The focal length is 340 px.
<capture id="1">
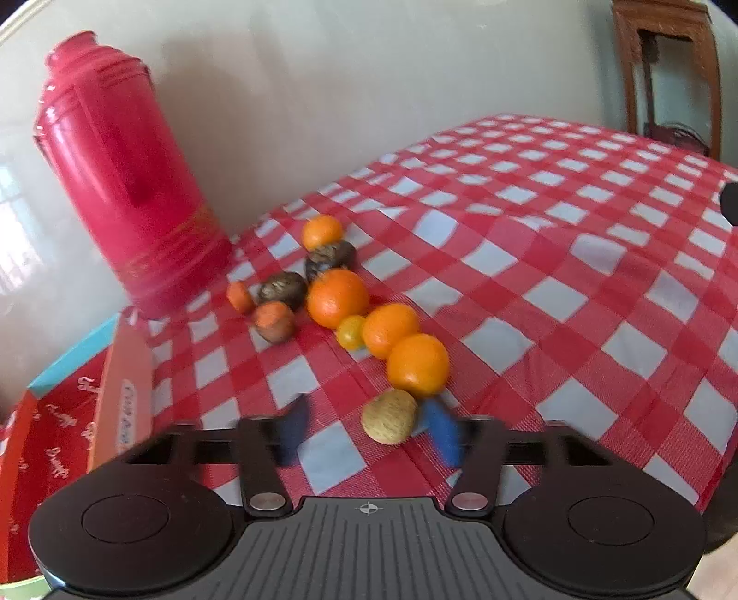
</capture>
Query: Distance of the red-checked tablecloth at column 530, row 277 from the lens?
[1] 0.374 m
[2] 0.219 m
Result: 2
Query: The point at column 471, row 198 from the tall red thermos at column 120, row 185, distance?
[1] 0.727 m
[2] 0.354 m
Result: 2
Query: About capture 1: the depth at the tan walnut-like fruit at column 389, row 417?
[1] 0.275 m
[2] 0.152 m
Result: 2
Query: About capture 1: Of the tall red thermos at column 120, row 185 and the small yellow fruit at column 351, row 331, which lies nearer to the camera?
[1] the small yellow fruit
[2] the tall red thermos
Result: 1
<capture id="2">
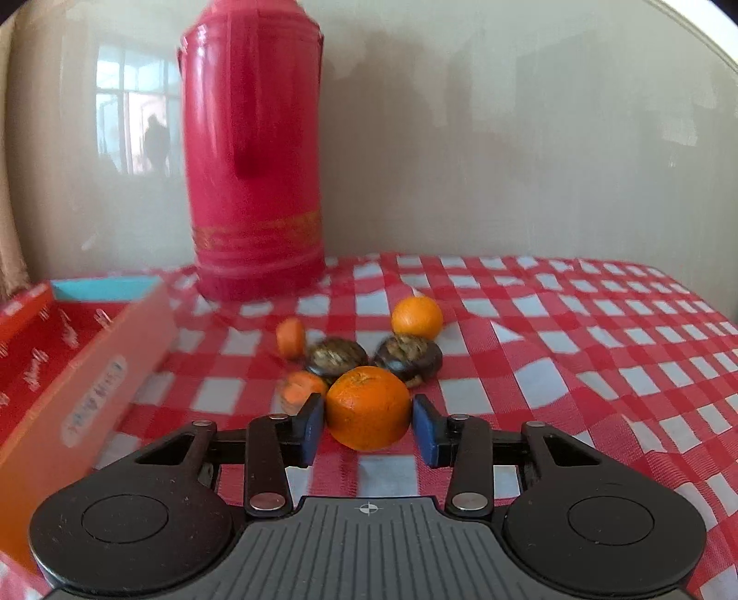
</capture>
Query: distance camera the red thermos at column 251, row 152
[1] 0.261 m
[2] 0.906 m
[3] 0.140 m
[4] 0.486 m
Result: 1
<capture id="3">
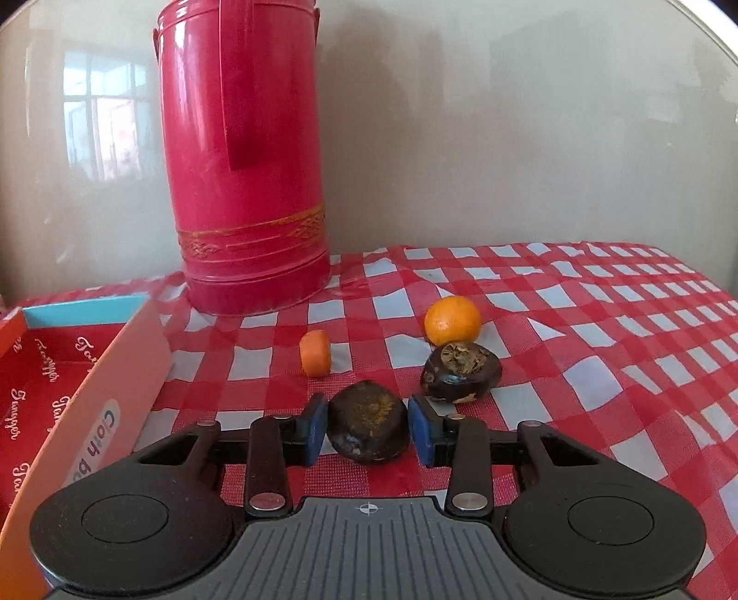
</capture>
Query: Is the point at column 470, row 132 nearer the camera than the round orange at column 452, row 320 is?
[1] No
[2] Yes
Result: 1
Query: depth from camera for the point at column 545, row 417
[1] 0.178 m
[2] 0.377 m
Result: 1
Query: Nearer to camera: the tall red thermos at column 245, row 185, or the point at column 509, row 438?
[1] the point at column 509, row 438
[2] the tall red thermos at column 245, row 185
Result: 1
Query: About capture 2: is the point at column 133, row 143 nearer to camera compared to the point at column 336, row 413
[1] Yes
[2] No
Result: 2
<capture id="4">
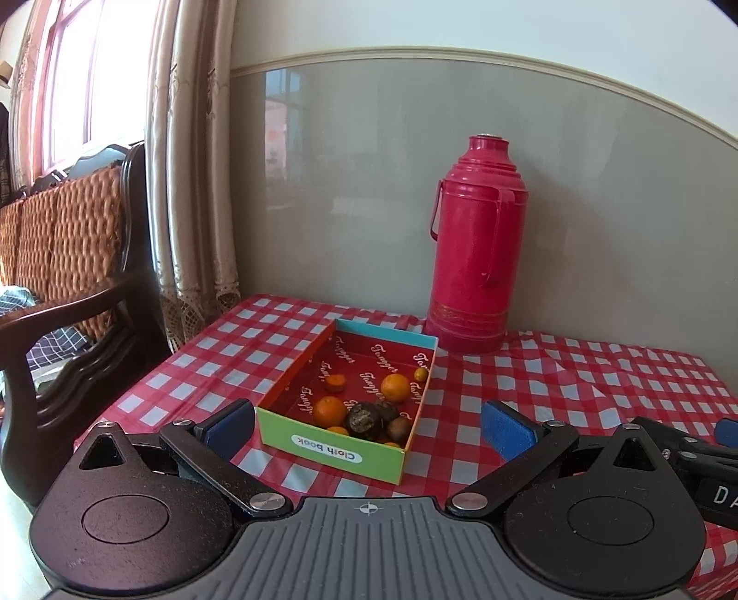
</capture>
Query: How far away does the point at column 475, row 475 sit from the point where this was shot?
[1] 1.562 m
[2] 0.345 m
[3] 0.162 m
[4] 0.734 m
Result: 2
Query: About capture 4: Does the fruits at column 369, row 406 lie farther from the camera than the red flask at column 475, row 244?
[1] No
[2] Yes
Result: 1
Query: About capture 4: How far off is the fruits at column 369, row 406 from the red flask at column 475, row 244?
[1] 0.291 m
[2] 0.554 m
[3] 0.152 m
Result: 1
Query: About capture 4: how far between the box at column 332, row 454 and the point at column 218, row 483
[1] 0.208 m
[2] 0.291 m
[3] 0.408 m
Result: 2
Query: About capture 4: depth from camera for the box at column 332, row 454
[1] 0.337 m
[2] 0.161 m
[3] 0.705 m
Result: 1
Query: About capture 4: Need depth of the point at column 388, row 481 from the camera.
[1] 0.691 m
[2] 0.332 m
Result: 2
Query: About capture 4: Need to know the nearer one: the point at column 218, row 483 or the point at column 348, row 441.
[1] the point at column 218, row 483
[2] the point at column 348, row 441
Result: 1
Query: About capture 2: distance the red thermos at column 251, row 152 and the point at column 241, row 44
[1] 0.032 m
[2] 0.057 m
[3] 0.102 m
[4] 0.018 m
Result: 3
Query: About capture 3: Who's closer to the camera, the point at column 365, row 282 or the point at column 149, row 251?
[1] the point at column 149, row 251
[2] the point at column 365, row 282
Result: 2
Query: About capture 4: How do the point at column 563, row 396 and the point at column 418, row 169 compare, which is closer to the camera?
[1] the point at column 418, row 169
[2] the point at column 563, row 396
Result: 2
